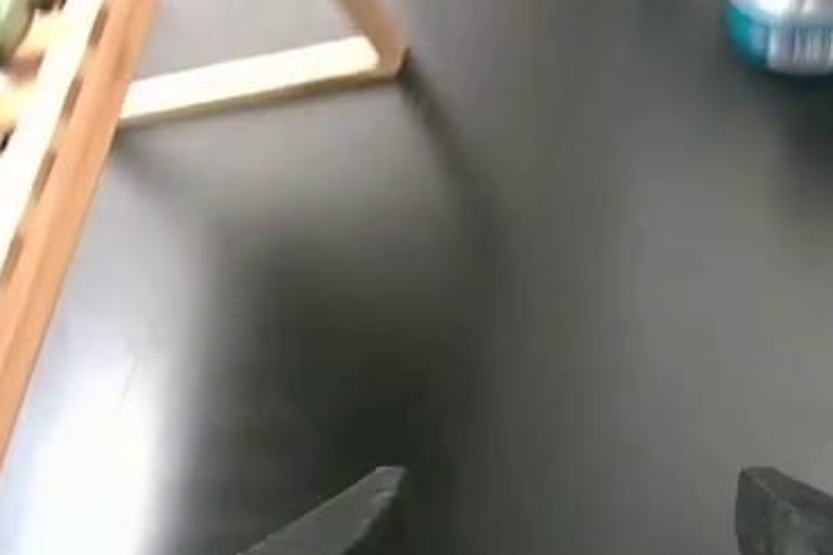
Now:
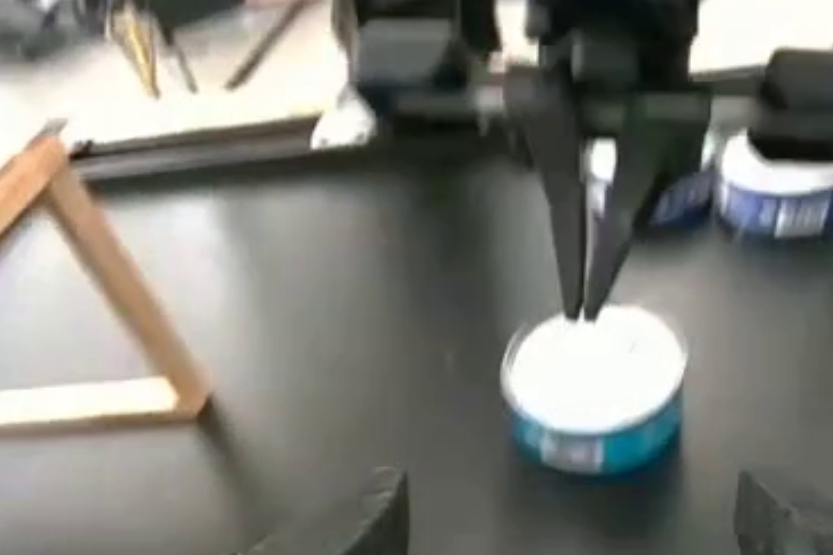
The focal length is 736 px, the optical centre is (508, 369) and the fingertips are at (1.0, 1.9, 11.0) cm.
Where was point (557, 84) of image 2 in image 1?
out of view
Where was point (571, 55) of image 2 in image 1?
out of view
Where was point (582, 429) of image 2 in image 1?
[818, 18]
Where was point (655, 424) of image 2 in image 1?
out of view
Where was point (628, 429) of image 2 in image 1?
out of view
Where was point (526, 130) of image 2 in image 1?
out of view
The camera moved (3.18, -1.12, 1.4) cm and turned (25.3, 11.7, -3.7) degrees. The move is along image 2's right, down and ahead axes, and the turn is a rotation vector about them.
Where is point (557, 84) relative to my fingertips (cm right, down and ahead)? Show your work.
In image 1: out of view, so can't triangulate
Depth by eye ≈ 26.2 cm
Right of the camera = (x − centre x) × depth / focal length = (557 − 508) × 26.2 / 736 = 1.7 cm
Down from the camera = (y − centre y) × depth / focal length = (84 − 369) × 26.2 / 736 = -10.1 cm
From the fingertips = (right, down, depth) − fingertips = (1.7, -10.1, 26.2) − (1.0, 1.9, 11.0) = (0.7, -12.0, 15.2) cm
Between the fingers? no
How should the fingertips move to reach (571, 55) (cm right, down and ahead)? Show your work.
In image 1: out of view, so can't triangulate
Depth by eye ≈ 26.0 cm
Right of the camera = (x − centre x) × depth / focal length = (571 − 508) × 26.0 / 736 = 2.2 cm
Down from the camera = (y − centre y) × depth / focal length = (55 − 369) × 26.0 / 736 = -11.1 cm
From the fingertips = (right, down, depth) − fingertips = (2.2, -11.1, 26.0) − (1.0, 1.9, 11.0) = (1.2, -13.0, 15.0) cm
Between the fingers? no
